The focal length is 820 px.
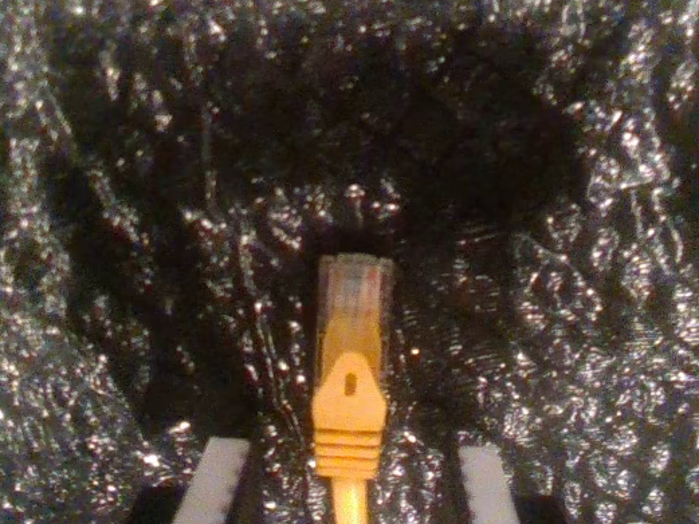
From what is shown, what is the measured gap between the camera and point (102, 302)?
13.1 centimetres

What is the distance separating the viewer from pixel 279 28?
0.380 ft

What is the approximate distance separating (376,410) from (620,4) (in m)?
0.070

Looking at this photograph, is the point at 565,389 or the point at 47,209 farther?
the point at 565,389

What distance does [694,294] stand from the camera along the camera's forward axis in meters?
0.141

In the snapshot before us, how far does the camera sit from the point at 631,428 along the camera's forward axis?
15.4cm

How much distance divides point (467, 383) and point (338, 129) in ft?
0.175

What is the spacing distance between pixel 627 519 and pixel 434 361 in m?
0.059

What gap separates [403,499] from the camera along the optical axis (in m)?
0.157

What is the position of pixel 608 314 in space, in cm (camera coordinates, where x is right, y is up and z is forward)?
(4.5, -0.9, 14.1)

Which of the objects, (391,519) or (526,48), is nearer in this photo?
(526,48)

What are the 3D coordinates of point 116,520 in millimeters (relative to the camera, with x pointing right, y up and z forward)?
(-43, -48, 151)

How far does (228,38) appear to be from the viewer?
11.6cm

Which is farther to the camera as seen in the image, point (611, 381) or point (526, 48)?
point (611, 381)

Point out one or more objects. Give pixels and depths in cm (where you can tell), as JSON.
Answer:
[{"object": "cable", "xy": [350, 405]}, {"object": "black foam mat", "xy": [615, 296], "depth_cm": 14.0}]

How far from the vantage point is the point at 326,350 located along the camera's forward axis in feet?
0.416

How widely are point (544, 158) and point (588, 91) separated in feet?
0.038

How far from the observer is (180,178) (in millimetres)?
123
